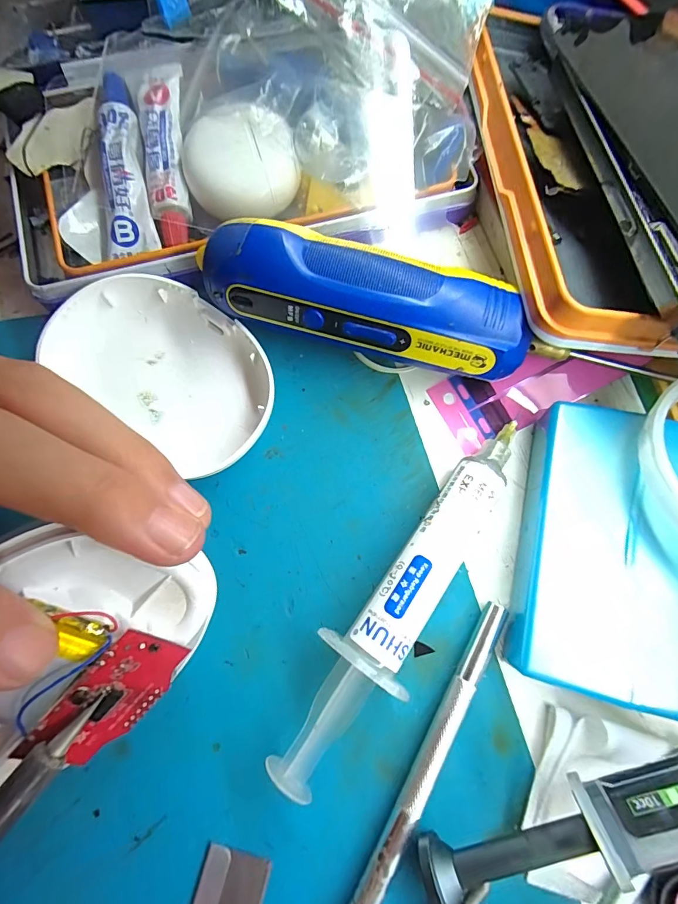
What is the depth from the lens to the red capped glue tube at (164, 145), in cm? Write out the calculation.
Edges: (158, 66), (171, 246)
Physical size across the view ≈ 7.4 cm
Size in pixels = sqrt((171 - 158)^2 + (246 - 66)^2) = 180 px
Focal length ≈ 410 px
Depth = focal length * physical size / size in pixels = 410 * 7.4 / 180 = 16.9 cm
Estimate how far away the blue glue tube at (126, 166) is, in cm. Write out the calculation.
Edges: (104, 75), (137, 254)
Physical size across the view ≈ 7.4 cm
Size in pixels = sqrt((137 - 104)^2 + (254 - 75)^2) = 182 px
Depth = focal length * physical size / size in pixels = 410 * 7.4 / 182 = 16.7 cm
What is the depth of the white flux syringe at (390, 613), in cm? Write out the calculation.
Edges: (462, 459), (304, 804)
Physical size across the view ≈ 12.1 cm
Size in pixels = sqrt((462 - 304)^2 + (804 - 459)^2) = 379 px
Depth = focal length * physical size / size in pixels = 410 * 12.1 / 379 = 13.1 cm
